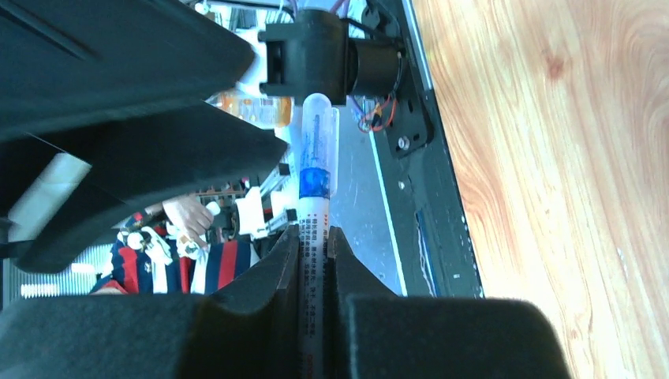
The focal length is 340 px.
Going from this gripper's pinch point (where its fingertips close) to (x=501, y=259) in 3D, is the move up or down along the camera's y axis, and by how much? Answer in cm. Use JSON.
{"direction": "down", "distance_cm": 4.2}

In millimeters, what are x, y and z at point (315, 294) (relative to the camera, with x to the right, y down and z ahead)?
(-3, 23, 74)

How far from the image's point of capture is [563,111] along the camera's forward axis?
0.23 metres

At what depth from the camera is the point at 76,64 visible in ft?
0.25

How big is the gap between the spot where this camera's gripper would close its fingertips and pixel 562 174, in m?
0.19

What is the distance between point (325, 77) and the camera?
1.029ft

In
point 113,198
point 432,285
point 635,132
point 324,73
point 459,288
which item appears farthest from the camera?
point 432,285

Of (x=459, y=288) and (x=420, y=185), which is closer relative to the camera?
(x=459, y=288)

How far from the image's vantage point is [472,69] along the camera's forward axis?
29.6 cm

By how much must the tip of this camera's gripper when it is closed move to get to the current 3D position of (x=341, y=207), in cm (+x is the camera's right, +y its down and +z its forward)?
(2.3, 1.3, 41.0)

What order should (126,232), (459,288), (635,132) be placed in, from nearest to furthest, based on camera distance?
(635,132) → (459,288) → (126,232)

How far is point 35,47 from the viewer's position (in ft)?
0.25

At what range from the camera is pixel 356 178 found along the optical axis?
50.2cm

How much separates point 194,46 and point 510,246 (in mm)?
280

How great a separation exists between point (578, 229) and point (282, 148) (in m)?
0.21

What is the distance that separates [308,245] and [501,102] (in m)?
0.23

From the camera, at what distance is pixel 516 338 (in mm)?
31

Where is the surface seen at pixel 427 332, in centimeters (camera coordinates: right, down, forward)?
(0.9, 1.3, 3.1)

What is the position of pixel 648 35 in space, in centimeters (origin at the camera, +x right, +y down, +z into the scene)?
(17.4, -8.4, 18.5)

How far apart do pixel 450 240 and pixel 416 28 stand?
0.22m

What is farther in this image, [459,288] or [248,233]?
[248,233]

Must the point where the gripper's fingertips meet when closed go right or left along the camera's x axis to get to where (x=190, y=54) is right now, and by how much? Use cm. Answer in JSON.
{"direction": "left", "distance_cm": 2.7}

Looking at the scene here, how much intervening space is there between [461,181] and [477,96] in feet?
0.26

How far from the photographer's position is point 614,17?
0.651ft

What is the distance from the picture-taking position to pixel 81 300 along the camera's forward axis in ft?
0.11

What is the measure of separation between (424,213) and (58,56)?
0.34 m

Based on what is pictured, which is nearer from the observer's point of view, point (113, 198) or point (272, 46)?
point (113, 198)
